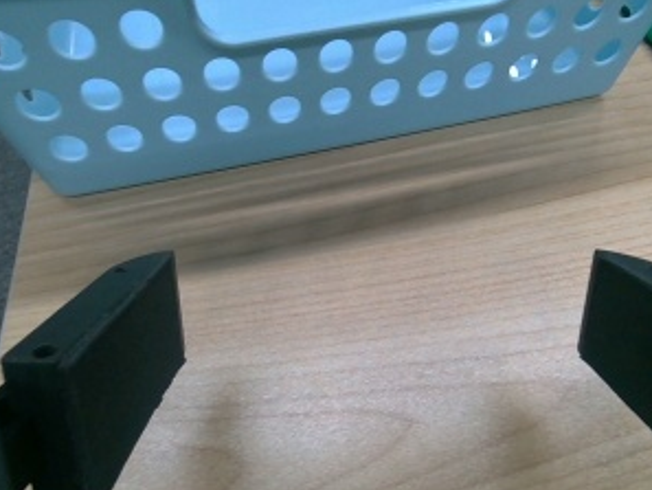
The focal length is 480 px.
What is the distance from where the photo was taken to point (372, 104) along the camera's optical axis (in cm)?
14.4

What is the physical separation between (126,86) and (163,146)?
23 mm

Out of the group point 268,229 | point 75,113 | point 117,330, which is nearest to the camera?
point 117,330

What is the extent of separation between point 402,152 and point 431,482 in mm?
100

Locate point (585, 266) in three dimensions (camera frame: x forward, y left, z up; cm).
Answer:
(13.5, -7.4, -0.6)

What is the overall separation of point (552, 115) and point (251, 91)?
0.355 feet

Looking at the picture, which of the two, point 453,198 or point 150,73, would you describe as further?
point 453,198

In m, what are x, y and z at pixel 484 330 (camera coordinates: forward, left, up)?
(0.126, -0.042, -0.023)

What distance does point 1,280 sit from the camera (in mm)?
800

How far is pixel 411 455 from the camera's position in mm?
110

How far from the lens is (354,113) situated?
146 millimetres

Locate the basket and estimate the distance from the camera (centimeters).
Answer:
(306, 104), 13.8 centimeters

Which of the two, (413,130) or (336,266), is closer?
(336,266)

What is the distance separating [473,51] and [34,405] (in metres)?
0.134

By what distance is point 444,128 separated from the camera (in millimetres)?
165

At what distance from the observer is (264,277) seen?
0.135m

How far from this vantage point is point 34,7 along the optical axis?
9.9 centimetres

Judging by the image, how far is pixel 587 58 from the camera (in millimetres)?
152
